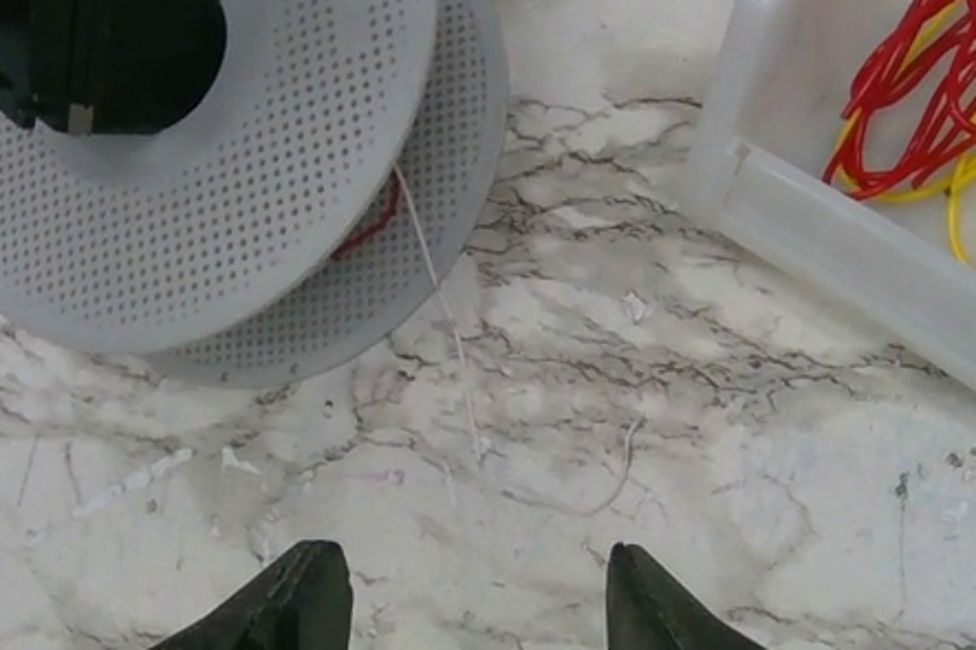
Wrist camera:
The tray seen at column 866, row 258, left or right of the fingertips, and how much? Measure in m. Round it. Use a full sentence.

For the fingers to line up with the tray seen at column 866, row 258, the hand should shift 0.10 meters to the right.

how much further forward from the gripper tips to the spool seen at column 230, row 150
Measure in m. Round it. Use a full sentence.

The approach-axis offset between the TCP and the spool seen at column 230, row 150 is 0.17 meters.

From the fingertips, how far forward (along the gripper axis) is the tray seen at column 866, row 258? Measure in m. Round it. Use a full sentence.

For the fingertips to be even with the tray seen at column 866, row 258, the arm must advance 0.12 meters.

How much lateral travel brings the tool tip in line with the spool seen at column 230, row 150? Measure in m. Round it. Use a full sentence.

Laterally, the spool seen at column 230, row 150 lies away from the gripper tips by 0.08 meters to the left.

